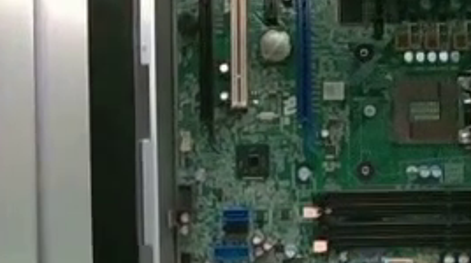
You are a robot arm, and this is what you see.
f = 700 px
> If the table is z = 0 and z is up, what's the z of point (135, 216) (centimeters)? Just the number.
17.3
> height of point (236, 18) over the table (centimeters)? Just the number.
2.7
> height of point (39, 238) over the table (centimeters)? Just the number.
0.0
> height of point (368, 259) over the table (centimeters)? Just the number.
1.6
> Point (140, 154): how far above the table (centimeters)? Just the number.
17.0
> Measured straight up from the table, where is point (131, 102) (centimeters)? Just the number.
17.4
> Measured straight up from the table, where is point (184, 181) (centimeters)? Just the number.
1.5
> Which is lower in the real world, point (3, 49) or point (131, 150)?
point (3, 49)
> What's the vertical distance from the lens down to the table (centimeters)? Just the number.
46.3
